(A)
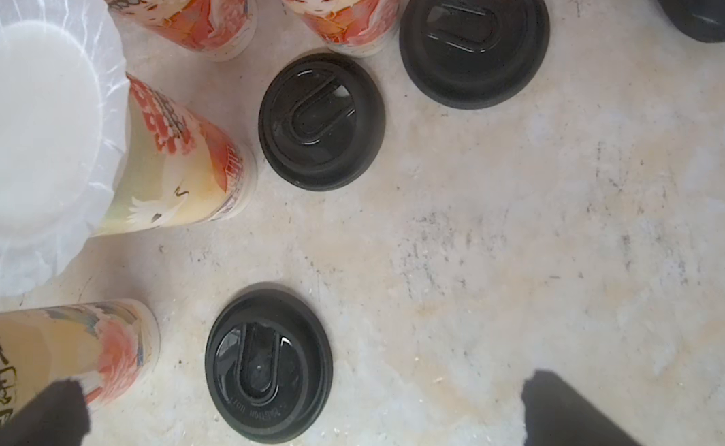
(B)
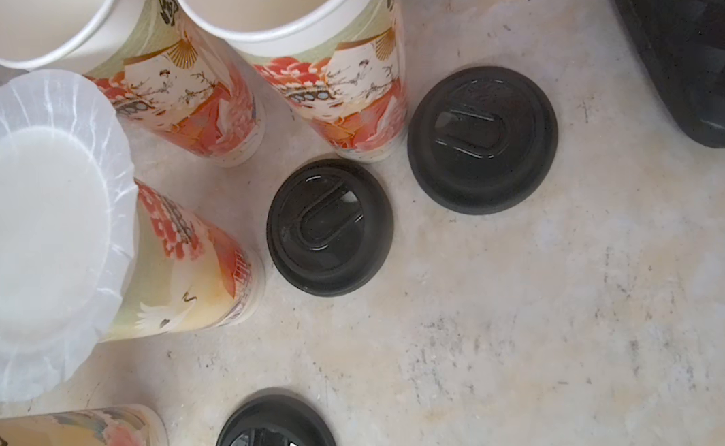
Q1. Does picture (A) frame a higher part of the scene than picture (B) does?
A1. no

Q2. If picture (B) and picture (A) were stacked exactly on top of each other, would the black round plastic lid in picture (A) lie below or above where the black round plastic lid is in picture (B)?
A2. above

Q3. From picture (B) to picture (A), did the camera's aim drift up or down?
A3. down

